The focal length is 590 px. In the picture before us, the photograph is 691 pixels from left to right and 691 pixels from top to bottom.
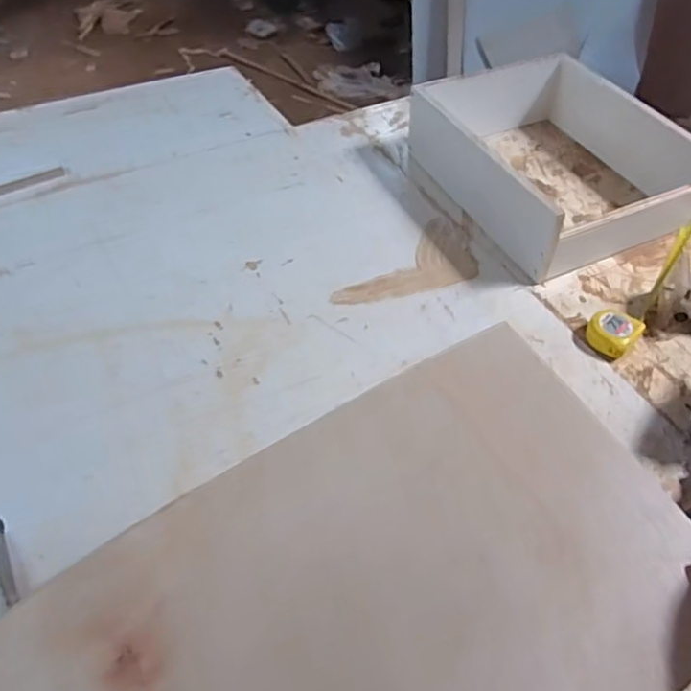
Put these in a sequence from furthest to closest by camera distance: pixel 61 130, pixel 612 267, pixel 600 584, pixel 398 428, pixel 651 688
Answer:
pixel 61 130
pixel 612 267
pixel 398 428
pixel 600 584
pixel 651 688

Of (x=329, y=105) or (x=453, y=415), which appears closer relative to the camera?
(x=453, y=415)

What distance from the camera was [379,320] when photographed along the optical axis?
0.927m

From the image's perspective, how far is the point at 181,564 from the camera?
0.543 m

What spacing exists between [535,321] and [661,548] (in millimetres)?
455

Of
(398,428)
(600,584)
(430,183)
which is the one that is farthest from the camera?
(430,183)

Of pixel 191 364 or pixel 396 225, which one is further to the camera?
pixel 396 225

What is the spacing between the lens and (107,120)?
1318 mm

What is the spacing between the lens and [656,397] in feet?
2.691

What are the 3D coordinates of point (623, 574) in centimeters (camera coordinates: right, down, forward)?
(25.0, 20.4, 50.4)

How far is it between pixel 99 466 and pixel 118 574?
0.259m

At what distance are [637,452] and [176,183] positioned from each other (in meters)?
0.932

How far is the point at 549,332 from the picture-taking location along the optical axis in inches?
35.33

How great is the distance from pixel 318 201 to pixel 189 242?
0.243m

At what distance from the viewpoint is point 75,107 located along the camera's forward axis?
1.337m

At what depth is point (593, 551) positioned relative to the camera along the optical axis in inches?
20.34

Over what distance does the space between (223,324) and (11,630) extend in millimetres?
489

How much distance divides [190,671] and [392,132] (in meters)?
1.082

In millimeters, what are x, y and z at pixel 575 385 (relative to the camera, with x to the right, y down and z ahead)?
(340, 59, 833)

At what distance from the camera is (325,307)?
95.1 centimetres

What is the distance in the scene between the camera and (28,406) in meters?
0.838

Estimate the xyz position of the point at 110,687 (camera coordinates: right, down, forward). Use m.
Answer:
(-0.183, 0.273, 0.497)
